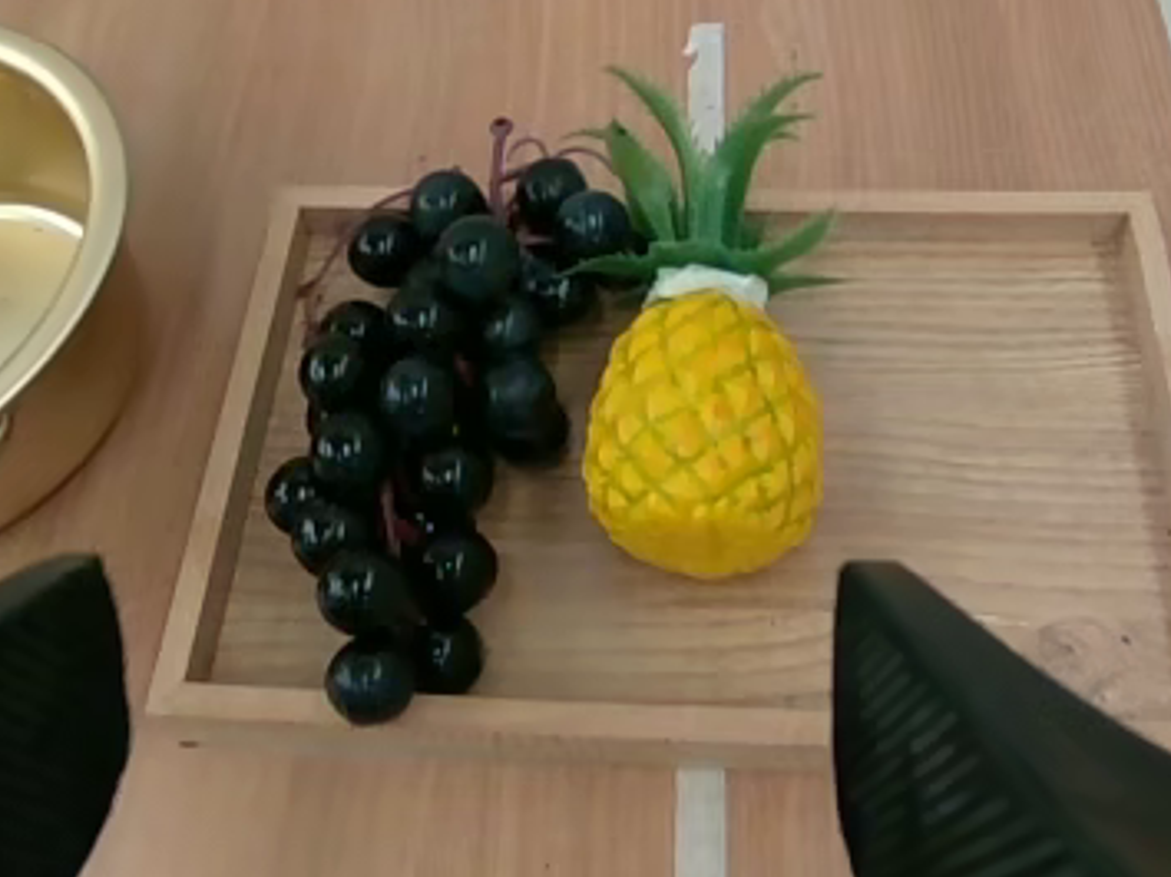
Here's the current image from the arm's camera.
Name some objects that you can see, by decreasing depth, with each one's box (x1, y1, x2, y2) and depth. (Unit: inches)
1. black grape bunch: [265, 122, 632, 725]; 12.3 in
2. yellow toy pineapple: [582, 69, 830, 579]; 11.3 in

